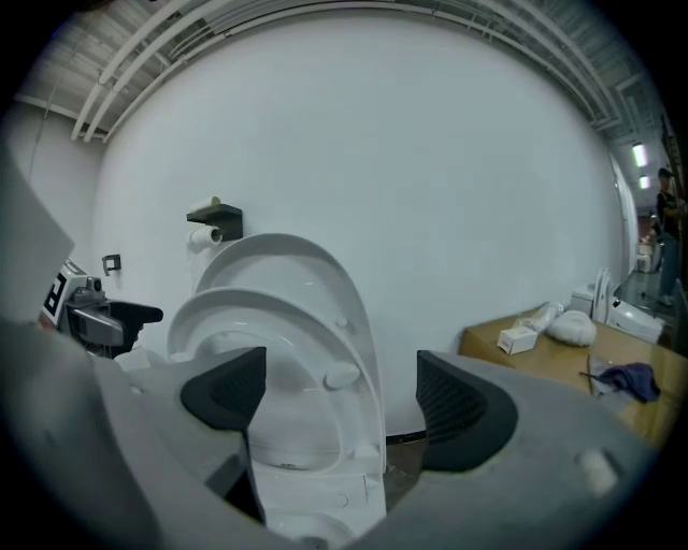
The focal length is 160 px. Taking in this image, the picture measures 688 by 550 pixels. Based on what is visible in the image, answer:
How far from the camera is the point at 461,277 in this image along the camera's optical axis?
0.452 metres

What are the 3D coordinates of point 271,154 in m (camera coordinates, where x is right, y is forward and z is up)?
(-0.230, 0.439, 0.386)

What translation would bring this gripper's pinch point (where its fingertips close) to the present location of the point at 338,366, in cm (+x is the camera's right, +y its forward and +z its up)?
(0.3, 5.9, -5.3)

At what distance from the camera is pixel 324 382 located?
0.549 ft

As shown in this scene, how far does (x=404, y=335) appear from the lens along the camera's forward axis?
0.478 meters

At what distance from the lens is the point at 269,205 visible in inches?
18.02

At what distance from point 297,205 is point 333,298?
1.058 ft

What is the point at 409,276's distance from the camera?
45.9cm

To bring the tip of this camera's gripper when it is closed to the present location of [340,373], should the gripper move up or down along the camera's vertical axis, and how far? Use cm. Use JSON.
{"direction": "down", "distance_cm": 6.0}

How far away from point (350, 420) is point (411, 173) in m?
0.594

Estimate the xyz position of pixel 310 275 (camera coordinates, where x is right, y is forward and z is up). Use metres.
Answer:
(-0.056, 0.284, -0.006)

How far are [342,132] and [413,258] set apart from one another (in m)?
0.455

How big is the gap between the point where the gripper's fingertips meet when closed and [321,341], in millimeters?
67

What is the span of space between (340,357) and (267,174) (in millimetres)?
547

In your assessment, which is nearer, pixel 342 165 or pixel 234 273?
pixel 234 273

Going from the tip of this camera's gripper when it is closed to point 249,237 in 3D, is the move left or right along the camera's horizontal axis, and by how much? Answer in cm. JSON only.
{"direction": "left", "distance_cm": 15.4}

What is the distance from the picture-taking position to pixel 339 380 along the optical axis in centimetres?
16.4

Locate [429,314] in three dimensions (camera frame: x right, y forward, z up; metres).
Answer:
(0.276, 0.467, -0.133)

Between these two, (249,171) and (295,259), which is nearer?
(295,259)

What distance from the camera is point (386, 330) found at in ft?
1.573

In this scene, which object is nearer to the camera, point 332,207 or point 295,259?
point 295,259

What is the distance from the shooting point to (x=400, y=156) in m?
0.424

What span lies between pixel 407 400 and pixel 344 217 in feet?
2.289

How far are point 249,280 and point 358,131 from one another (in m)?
0.534

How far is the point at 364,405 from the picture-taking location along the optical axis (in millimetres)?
169
